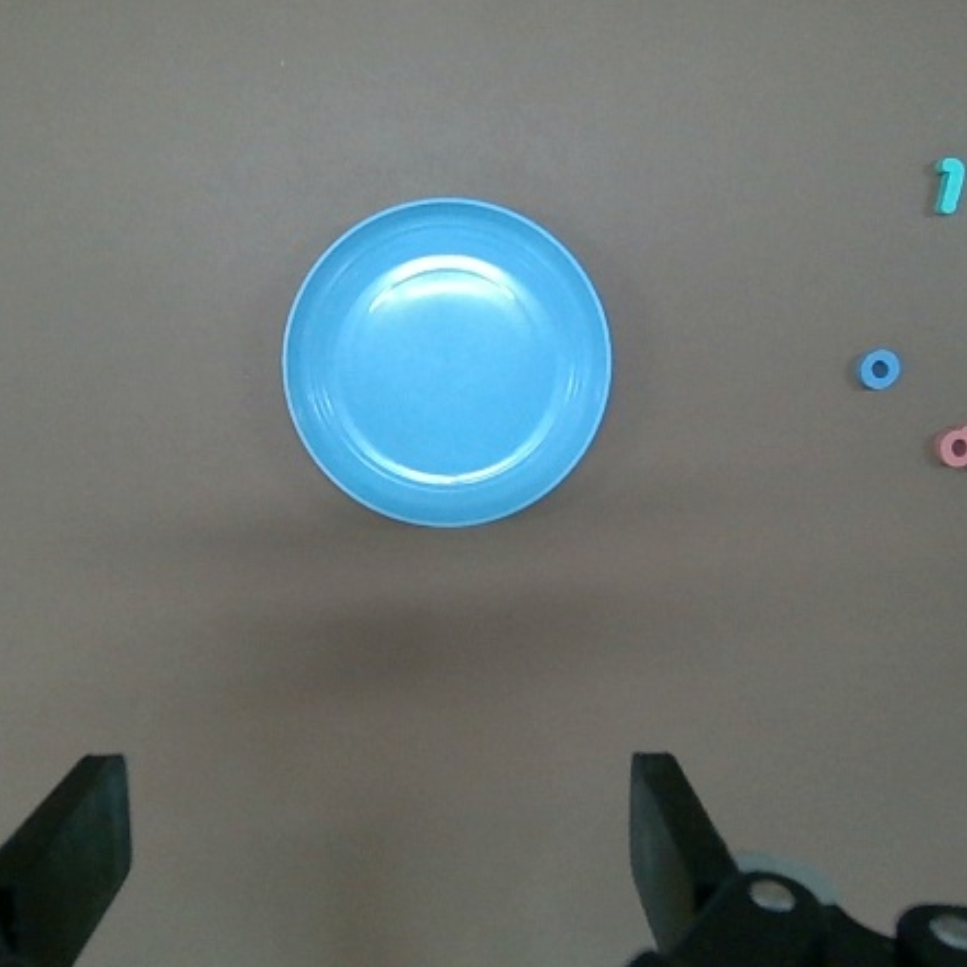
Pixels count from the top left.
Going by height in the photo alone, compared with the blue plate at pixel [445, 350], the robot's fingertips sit lower.
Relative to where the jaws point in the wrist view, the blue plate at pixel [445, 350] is 3.6 inches up.
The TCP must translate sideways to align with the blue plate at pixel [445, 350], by 0.6 inches right.
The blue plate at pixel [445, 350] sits 20.8 inches from the camera.
